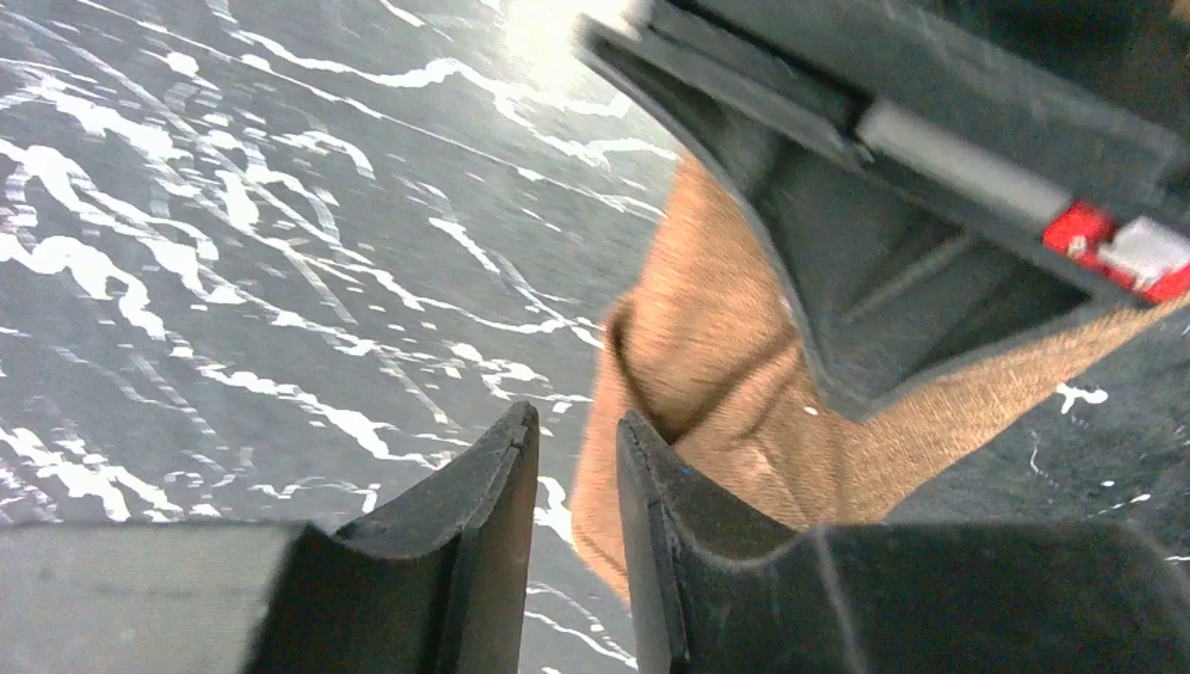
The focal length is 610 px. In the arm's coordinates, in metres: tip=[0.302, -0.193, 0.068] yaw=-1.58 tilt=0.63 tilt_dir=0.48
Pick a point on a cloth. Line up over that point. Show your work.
Cloth: pixel (705, 365)
Where the gripper would land: (619, 359)
Gap right in the picture ≈ 0.025 m
Gap up in the picture ≈ 0.001 m
Picture right, in the arm's axes = (cos(yaw), sin(yaw)) = (cos(-1.58), sin(-1.58)) = (-0.009, -1.000)
Picture up, in the arm's axes = (-sin(yaw), cos(yaw)) = (1.000, -0.009)
Move = gap right * picture right + gap up * picture up = 0.025 * (-0.009, -1.000) + 0.001 * (1.000, -0.009) = (0.001, -0.025) m
New position = tip + move = (0.302, -0.193) + (0.001, -0.025) = (0.303, -0.218) m
Length of the move = sqrt(0.001^2 + (-0.025)^2) = 0.025 m
Lined up already (within 0.02 m)? 0.025 >= 0.02, so no
